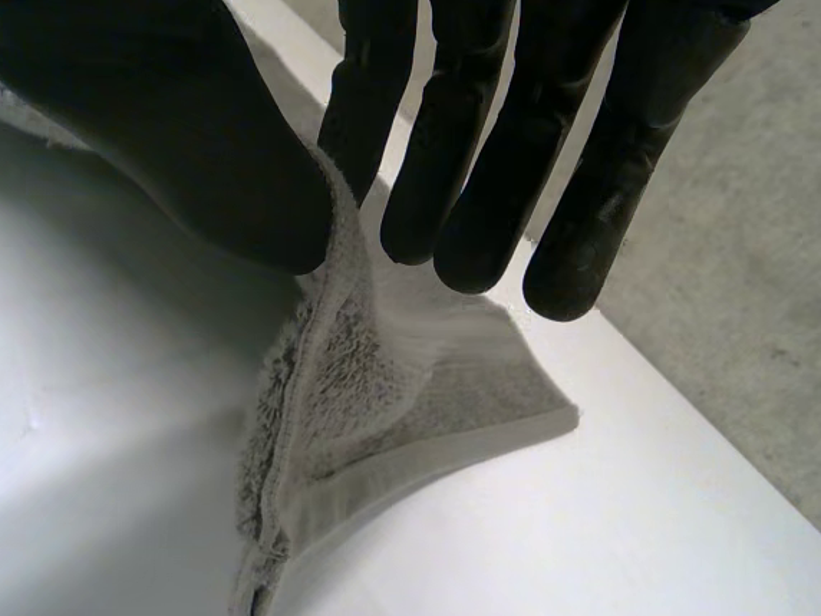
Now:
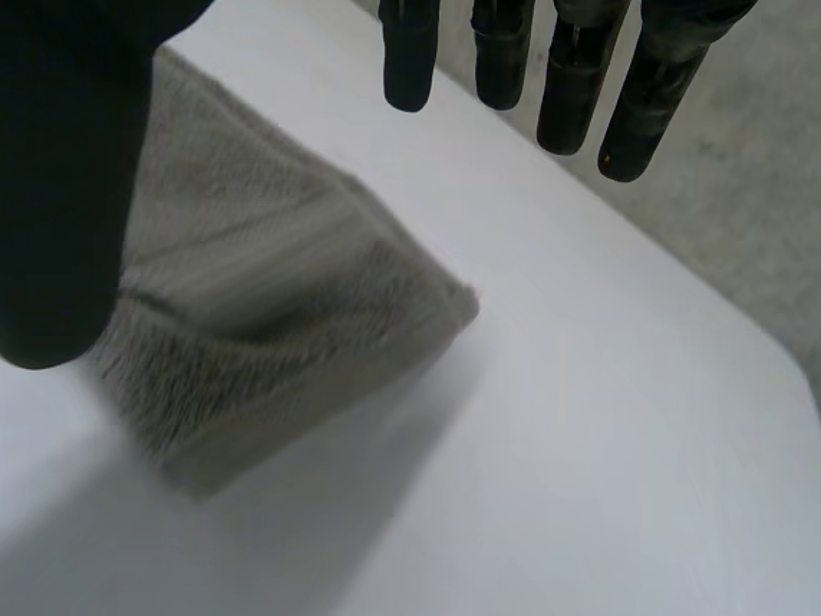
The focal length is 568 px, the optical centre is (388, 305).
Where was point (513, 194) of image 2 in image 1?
[591, 379]
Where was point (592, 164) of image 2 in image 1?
[662, 348]
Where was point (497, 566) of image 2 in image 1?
out of view
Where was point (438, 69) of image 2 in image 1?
[525, 240]
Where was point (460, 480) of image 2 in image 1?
out of view
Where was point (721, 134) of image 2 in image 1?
[795, 344]
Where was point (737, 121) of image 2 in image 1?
[812, 335]
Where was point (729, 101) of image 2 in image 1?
[806, 315]
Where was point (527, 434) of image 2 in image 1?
out of view
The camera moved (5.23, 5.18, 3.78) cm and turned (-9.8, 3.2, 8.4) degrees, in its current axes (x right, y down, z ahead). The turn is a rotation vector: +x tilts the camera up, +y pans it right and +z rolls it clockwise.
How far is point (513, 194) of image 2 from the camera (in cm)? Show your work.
Match in image 1: (591, 379)
Lens distortion: small
Corrected for the turn = (591, 379) rotated by (9.8, -3.2, -8.4) degrees = (557, 254)
Disparity in y = 254 - 194 = 60 px
Pixels from centre = 254 - 305 = -51 px
Depth = (focal length × move down - pixels from centre × move ahead) / disparity = (568 × 5.18 - (-51) × 3.78) / 60 = (2942.24 - (-192.78)) / 60 = 3135.02 / 60 = 52.3 cm
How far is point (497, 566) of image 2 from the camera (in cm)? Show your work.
Match in image 1: out of view, so can't triangulate
Depth by eye ≈ 23.7 cm
